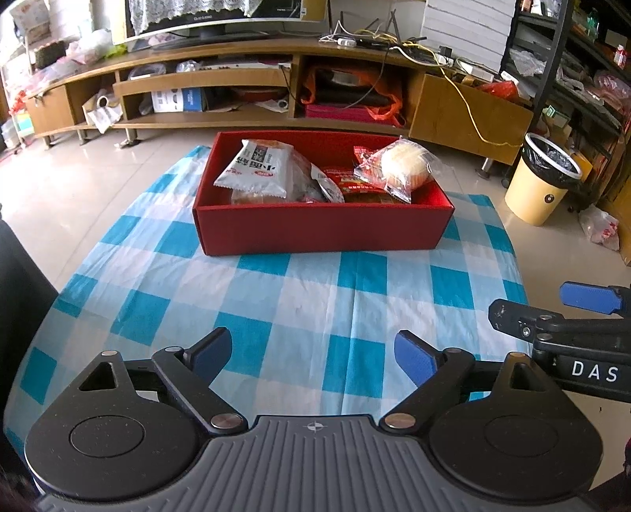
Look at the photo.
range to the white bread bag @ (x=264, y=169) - 304 mm
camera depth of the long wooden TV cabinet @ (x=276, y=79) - 750 mm
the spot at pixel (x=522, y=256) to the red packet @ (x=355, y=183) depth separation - 402 mm
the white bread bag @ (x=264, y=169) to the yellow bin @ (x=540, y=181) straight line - 928 mm
